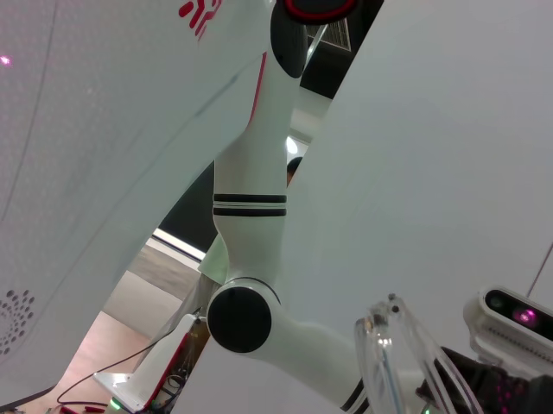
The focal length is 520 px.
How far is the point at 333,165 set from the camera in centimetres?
80.5

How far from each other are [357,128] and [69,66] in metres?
0.641

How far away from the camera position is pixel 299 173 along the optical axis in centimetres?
81.3

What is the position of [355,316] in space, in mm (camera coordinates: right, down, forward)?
(105, 155, 756)

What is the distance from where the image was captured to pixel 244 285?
46.8 centimetres

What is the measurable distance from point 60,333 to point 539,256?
2.092 ft

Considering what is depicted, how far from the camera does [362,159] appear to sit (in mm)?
798

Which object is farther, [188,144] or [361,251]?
[361,251]

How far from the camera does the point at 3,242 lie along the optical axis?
216mm

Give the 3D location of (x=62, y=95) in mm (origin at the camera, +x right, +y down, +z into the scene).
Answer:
(-86, -45, 207)

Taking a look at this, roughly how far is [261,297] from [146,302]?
2499 millimetres

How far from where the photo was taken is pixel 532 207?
0.735 metres

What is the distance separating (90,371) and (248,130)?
191.4cm

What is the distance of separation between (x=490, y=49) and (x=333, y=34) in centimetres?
230.0

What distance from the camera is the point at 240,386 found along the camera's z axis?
2.524 ft

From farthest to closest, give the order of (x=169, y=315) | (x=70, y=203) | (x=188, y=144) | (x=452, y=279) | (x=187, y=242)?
(x=187, y=242) → (x=169, y=315) → (x=452, y=279) → (x=188, y=144) → (x=70, y=203)

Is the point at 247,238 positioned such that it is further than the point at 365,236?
No

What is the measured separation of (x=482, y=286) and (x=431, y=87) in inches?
12.00

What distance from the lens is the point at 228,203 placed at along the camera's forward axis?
479mm

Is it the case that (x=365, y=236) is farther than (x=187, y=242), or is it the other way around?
(x=187, y=242)

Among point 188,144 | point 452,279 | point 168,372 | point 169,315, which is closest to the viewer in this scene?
point 188,144

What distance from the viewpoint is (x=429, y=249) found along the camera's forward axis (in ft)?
2.469

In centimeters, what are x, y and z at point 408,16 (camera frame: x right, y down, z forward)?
(19.7, -30.2, 82.8)
